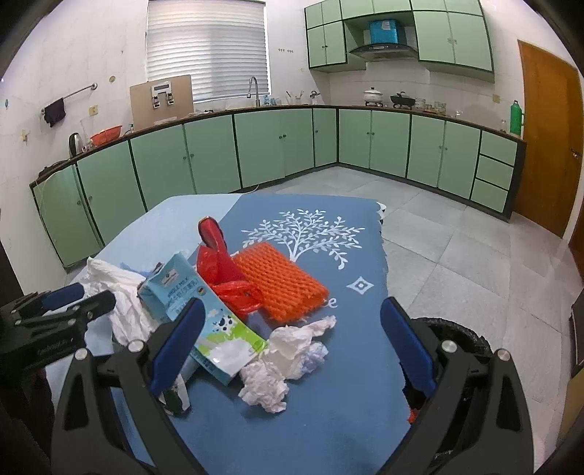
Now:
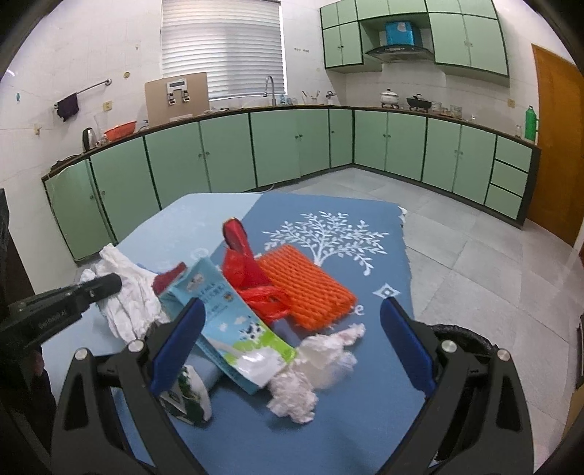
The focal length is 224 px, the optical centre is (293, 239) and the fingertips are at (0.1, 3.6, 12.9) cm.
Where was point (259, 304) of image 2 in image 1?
[232, 298]
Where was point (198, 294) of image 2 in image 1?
[173, 289]
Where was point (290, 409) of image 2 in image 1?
[260, 397]
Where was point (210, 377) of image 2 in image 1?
[187, 369]
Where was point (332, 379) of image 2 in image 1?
[302, 369]
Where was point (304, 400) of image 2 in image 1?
[274, 389]
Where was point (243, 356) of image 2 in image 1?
[216, 347]
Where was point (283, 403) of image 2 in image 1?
[252, 392]
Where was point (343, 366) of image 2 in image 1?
[313, 356]
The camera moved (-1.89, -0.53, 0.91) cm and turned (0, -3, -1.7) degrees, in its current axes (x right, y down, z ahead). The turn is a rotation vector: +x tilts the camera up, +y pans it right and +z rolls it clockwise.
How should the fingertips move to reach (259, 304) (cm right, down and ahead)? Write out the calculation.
Same point in image 1: (232, 298)
Lens distortion: too large to triangulate
Estimated depth ~ 19.1 cm
Right of the camera ~ -3.0 cm
Down from the camera ~ 5.8 cm
From the fingertips = (right, down, depth) - fingertips = (-3.0, 5.8, 19.1) - (0.1, 3.6, 12.9) = (-3.1, 2.2, 6.2) cm
Between the fingers? no
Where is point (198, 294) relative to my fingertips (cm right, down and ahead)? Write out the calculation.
Same point in image 1: (173, 289)
Lens distortion: too large to triangulate
Estimated depth ~ 16.9 cm
Right of the camera ~ -7.8 cm
Down from the camera ~ 4.6 cm
From the fingertips = (right, down, depth) - fingertips = (-7.8, 4.6, 16.9) - (0.1, 3.6, 12.9) = (-7.9, 1.0, 4.0) cm
Between the fingers? no
